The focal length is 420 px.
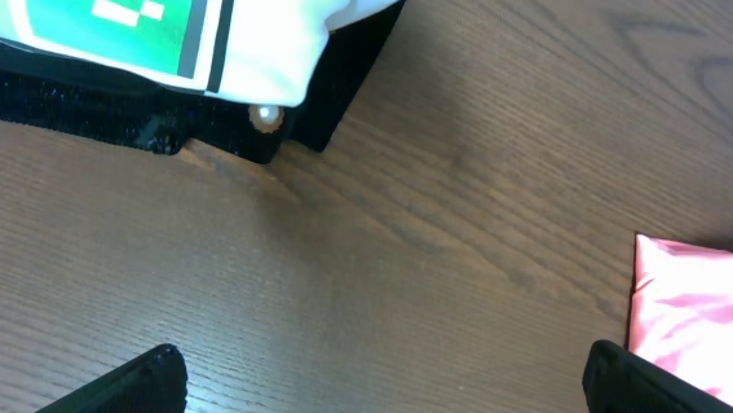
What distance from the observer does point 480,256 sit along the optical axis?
1.002 ft

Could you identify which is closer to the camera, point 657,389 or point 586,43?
point 657,389

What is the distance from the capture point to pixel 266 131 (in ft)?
0.773

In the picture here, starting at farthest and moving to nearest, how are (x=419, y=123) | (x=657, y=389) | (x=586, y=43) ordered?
(x=586, y=43) > (x=419, y=123) > (x=657, y=389)

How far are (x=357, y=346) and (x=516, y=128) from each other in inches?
8.00

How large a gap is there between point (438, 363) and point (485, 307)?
0.052 meters

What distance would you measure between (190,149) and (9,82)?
0.091m

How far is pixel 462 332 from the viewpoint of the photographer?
0.295m

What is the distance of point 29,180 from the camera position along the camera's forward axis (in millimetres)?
248

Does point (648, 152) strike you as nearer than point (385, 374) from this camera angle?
No

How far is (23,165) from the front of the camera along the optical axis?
248 mm

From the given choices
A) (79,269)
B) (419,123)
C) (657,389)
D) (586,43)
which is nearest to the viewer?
(657,389)

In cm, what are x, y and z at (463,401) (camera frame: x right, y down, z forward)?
(6.8, 13.7, 28.9)

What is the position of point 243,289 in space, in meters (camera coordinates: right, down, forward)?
(-0.078, 0.053, 0.267)

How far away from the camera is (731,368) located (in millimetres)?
336

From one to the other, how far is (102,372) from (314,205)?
159 mm

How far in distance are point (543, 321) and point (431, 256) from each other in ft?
0.336

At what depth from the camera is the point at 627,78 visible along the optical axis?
1.180ft

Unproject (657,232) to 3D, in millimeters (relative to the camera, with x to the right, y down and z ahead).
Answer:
(246, 22, 345)

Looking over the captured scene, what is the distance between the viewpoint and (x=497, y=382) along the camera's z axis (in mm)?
296

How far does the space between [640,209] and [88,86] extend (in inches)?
15.57

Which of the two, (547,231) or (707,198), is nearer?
(547,231)

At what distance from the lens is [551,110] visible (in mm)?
337
